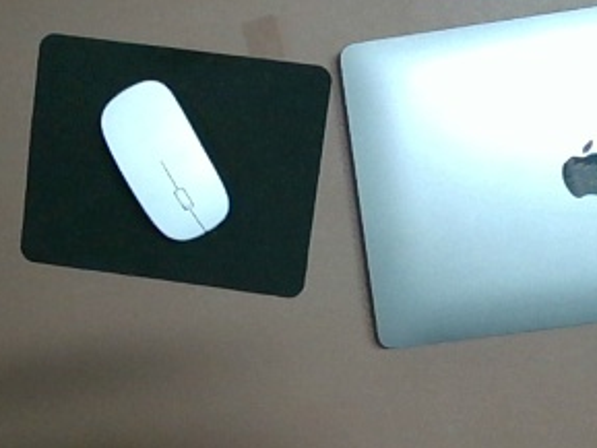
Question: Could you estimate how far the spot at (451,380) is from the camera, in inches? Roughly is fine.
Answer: Around 22 inches

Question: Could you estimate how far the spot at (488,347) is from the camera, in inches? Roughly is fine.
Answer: Around 22 inches

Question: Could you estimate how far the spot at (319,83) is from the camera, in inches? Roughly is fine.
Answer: Around 22 inches

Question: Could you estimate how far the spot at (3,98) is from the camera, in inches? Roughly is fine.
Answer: Around 22 inches

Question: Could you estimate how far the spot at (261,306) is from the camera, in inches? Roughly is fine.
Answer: Around 22 inches

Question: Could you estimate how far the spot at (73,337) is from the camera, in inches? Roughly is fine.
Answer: Around 23 inches

